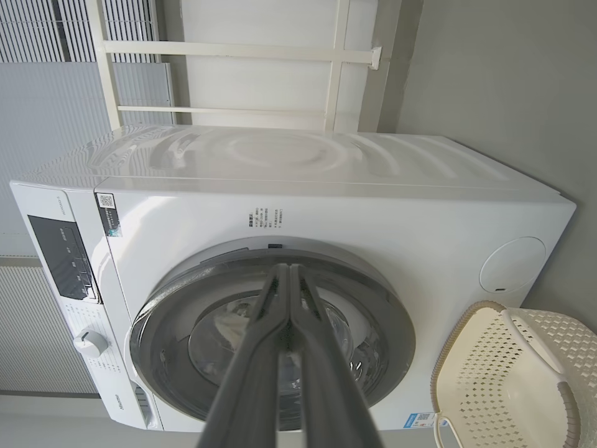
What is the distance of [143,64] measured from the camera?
1025 millimetres

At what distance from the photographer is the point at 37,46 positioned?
38.68 inches

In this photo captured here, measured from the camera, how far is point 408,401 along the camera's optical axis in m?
0.63

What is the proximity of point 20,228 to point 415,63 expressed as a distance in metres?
1.74

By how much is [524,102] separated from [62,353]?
230.7 centimetres

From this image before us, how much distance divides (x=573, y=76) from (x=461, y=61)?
0.33 metres

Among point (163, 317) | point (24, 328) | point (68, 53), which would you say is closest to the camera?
point (163, 317)

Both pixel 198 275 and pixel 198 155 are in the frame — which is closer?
pixel 198 275

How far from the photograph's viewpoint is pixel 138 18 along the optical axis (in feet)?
3.17

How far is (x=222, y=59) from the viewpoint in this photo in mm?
1029

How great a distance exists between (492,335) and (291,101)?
3.057 feet

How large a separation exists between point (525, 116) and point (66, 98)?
4.563 feet

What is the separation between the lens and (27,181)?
38.7 cm

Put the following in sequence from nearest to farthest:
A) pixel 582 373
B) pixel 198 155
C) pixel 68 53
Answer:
pixel 582 373
pixel 198 155
pixel 68 53

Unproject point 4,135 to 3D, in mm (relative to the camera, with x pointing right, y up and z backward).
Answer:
(-1167, 353, -1102)

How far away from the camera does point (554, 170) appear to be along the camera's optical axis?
0.48 m

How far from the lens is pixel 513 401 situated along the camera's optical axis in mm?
545

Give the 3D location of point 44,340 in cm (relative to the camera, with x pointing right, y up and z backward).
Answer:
(-144.2, -66.2, -161.2)

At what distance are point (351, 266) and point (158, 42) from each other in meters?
0.98

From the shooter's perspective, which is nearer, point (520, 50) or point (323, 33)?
point (520, 50)

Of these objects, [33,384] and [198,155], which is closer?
[198,155]

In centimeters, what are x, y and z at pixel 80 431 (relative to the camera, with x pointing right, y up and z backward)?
(-130.1, -124.6, -169.6)

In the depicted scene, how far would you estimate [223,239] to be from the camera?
41.6 centimetres
